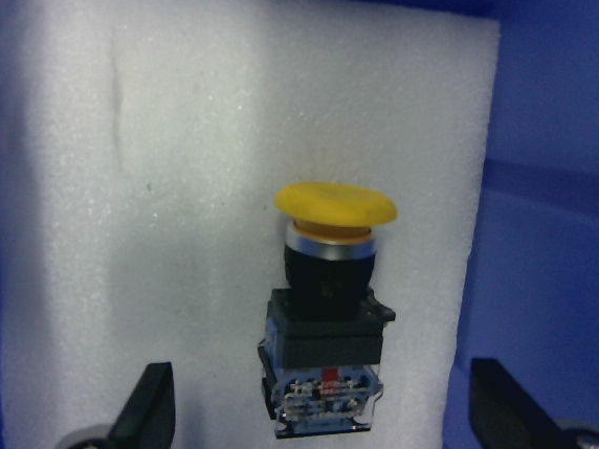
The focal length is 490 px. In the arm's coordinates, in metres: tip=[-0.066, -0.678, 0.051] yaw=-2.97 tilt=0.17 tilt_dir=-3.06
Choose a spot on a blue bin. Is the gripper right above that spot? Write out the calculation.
Blue bin: at (539, 282)
Going straight down, the gripper lands at: (318, 373)
Gap right in the picture ~ 0.068 m
Gap up in the picture ~ 0.031 m
Picture right, in the arm's axes = (cos(yaw), sin(yaw)) = (cos(-2.97), sin(-2.97)) = (-0.985, -0.171)
Picture up, in the arm's axes = (-sin(yaw), cos(yaw)) = (0.171, -0.985)
Move = gap right * picture right + gap up * picture up = 0.068 * (-0.985, -0.171) + 0.031 * (0.171, -0.985) = (-0.062, -0.042) m
Goal = tip + move = (-0.066, -0.678) + (-0.062, -0.042) = (-0.128, -0.720) m
Distance to move = sqrt((-0.062)**2 + (-0.042)**2) = 0.075 m
Lined up (within 0.02 m)? 0.075 >= 0.02, so no
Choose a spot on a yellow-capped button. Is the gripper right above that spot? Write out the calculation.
Yellow-capped button: at (341, 205)
Going straight down, the gripper lands at: (318, 373)
Gap right in the picture ~ 0.005 m
Gap up in the picture ~ 0.058 m
Picture right, in the arm's axes = (cos(yaw), sin(yaw)) = (cos(-2.97), sin(-2.97)) = (-0.985, -0.171)
Picture up, in the arm's axes = (-sin(yaw), cos(yaw)) = (0.171, -0.985)
Move = gap right * picture right + gap up * picture up = 0.005 * (-0.985, -0.171) + 0.058 * (0.171, -0.985) = (0.005, -0.058) m
Goal = tip + move = (-0.066, -0.678) + (0.005, -0.058) = (-0.061, -0.736) m
Distance to move = sqrt(0.005**2 + (-0.058)**2) = 0.058 m
Lined up (within 0.02 m)? 0.058 >= 0.02, so no
